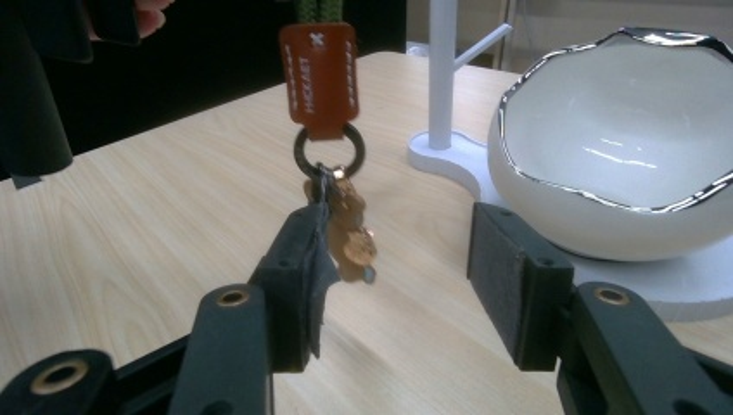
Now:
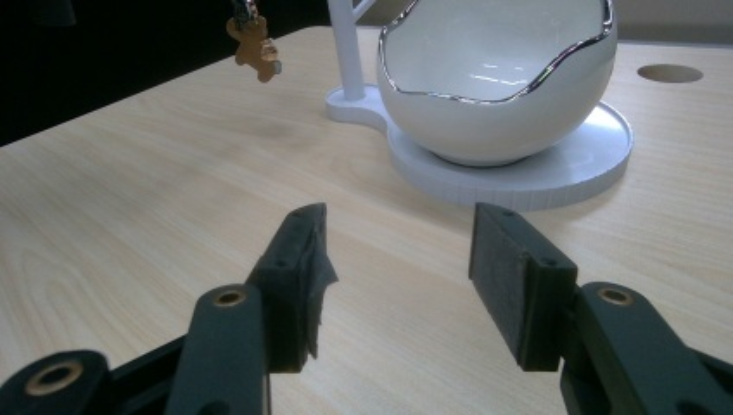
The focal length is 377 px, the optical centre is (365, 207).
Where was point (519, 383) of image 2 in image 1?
out of view
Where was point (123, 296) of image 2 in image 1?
hidden
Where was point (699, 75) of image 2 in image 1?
out of view
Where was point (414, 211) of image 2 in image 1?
hidden
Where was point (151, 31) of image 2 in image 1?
[227, 43]
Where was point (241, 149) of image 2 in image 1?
hidden
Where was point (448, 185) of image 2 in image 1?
hidden
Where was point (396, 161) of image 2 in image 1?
hidden
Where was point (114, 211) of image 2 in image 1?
[191, 245]
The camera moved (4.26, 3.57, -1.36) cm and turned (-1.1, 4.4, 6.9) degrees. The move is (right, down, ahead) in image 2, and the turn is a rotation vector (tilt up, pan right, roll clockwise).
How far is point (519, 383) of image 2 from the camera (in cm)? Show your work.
Match in image 1: out of view, so can't triangulate
Depth ≈ 14.6 cm
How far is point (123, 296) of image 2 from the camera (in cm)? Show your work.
Match in image 1: hidden, so can't triangulate
Depth ≈ 21.0 cm
